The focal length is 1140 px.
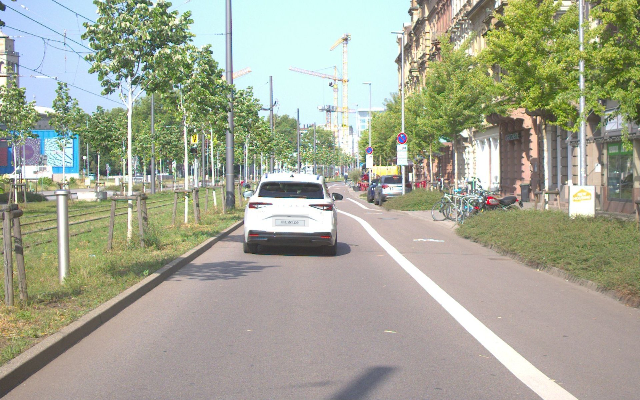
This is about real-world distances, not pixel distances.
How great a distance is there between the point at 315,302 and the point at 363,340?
309cm

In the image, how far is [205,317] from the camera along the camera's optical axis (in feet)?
39.9

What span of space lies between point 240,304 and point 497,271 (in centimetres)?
718

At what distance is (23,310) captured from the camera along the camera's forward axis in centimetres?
1140

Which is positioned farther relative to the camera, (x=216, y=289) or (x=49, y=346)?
(x=216, y=289)

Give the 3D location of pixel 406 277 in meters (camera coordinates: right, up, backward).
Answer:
(1.36, -1.24, -17.48)

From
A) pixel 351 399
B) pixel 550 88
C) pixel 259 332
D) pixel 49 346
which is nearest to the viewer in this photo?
pixel 351 399

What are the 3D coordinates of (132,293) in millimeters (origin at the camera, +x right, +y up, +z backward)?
(-2142, -1120, -13194)

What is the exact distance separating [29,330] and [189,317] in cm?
277

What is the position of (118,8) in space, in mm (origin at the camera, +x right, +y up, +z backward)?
(-3768, 3517, -21580)

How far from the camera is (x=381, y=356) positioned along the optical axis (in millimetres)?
9852

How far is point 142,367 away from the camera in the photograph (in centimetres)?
893

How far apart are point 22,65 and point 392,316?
4212 cm

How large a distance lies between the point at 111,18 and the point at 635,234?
10.5 meters

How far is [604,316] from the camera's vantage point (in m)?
13.2

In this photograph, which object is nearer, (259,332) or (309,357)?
(309,357)

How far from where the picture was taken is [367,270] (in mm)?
18679

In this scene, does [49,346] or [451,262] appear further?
[451,262]

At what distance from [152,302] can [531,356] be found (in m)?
5.06

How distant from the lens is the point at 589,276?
687 inches

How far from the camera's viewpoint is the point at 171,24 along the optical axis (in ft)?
70.0

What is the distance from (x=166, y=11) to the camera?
2123 centimetres

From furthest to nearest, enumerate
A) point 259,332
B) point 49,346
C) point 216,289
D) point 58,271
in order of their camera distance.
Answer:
point 58,271, point 216,289, point 259,332, point 49,346
